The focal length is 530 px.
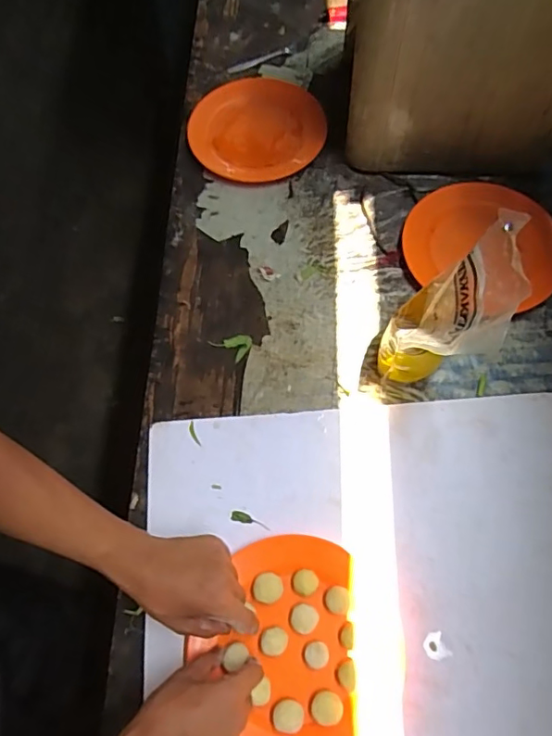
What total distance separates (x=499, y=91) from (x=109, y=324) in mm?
1164

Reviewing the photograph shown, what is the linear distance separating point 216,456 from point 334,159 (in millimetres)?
513

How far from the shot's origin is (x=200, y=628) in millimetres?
532

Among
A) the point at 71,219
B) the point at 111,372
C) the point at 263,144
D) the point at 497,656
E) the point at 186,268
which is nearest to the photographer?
the point at 497,656

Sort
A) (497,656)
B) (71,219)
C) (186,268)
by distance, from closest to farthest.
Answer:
(497,656) < (186,268) < (71,219)

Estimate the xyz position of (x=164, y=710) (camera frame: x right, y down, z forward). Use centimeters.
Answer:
(-9.6, 29.3, 45.6)

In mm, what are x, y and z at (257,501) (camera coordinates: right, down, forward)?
(-22, 160, 636)

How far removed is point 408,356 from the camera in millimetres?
623

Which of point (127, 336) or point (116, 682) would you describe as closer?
point (116, 682)

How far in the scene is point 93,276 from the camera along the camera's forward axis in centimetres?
162.0

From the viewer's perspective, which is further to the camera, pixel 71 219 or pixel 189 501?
pixel 71 219

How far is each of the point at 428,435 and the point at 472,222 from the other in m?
0.326

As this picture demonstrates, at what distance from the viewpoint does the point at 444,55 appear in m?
0.677

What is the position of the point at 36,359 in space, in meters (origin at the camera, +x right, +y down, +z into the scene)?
(-0.689, -0.025, 1.533)

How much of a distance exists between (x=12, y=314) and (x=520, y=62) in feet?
4.676

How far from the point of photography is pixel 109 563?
48.3cm

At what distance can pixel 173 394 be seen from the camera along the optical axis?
70.6cm

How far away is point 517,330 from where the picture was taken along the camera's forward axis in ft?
2.400

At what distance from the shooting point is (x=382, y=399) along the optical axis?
2.277 feet

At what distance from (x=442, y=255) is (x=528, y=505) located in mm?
347

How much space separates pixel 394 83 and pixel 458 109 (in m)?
0.104

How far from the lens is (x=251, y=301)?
75.4cm
